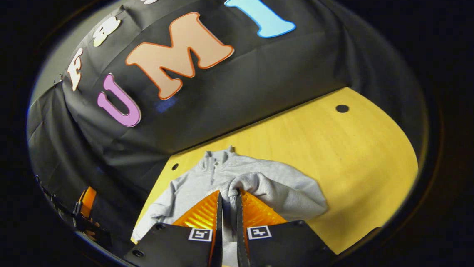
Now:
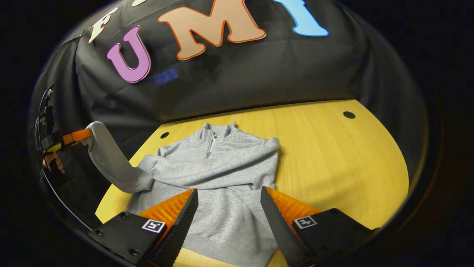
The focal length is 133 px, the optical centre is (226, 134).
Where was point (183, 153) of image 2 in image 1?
[192, 182]
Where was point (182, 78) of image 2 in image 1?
[173, 113]
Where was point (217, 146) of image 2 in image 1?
[219, 173]
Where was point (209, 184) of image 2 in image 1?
hidden
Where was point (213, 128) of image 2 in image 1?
[214, 155]
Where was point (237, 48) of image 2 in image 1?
[212, 72]
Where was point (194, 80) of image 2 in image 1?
[183, 113]
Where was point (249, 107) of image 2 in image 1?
[243, 125]
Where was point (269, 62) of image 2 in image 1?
[244, 78]
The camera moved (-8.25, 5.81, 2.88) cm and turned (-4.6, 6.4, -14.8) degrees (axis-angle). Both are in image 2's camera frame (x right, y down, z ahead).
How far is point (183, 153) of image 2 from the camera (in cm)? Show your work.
Match in image 1: (192, 182)
Lens distortion: too large to triangulate
Depth by eye ≈ 48.7 cm
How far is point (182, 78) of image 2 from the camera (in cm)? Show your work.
Match in image 1: (173, 113)
Lens distortion: too large to triangulate
Depth by eye ≈ 53.0 cm
